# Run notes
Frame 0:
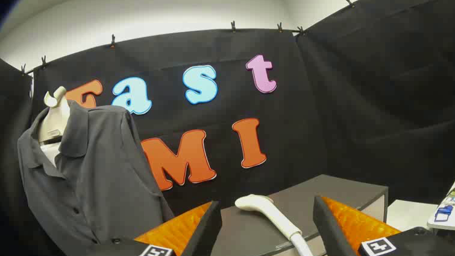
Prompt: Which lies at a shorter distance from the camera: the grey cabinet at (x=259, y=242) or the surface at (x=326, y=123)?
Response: The grey cabinet at (x=259, y=242).

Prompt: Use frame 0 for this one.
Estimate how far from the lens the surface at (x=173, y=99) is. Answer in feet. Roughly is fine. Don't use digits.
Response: Four feet.

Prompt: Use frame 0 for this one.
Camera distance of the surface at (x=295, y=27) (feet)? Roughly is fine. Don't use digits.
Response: Five feet.

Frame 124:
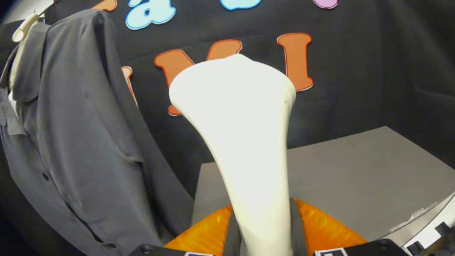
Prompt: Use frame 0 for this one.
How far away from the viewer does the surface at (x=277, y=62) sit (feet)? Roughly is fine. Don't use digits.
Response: Five feet.

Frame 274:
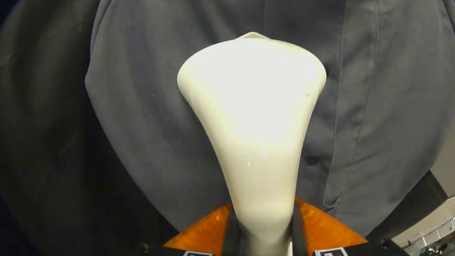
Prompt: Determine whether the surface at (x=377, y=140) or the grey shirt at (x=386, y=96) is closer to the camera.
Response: The grey shirt at (x=386, y=96).

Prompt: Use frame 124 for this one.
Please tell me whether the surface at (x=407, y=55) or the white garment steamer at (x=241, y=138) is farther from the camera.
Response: The surface at (x=407, y=55).

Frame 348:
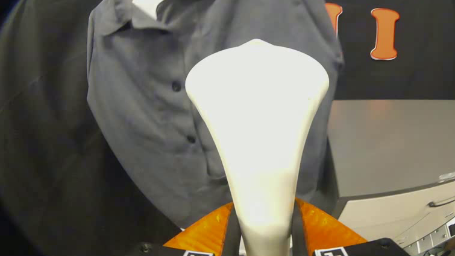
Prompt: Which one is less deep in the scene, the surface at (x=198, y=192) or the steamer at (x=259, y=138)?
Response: The steamer at (x=259, y=138).

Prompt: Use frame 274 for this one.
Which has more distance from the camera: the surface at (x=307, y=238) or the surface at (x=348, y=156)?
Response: The surface at (x=348, y=156).

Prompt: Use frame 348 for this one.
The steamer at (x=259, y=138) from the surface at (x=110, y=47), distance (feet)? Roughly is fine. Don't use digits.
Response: One foot.

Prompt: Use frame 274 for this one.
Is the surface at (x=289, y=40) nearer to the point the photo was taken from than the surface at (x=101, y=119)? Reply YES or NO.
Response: YES.

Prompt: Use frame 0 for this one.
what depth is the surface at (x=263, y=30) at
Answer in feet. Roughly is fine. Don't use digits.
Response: Five feet.

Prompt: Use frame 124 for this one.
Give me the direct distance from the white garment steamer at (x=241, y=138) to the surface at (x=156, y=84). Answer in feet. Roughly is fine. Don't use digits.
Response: Three feet.

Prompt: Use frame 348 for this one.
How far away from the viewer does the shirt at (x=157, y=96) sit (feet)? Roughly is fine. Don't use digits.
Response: One foot.

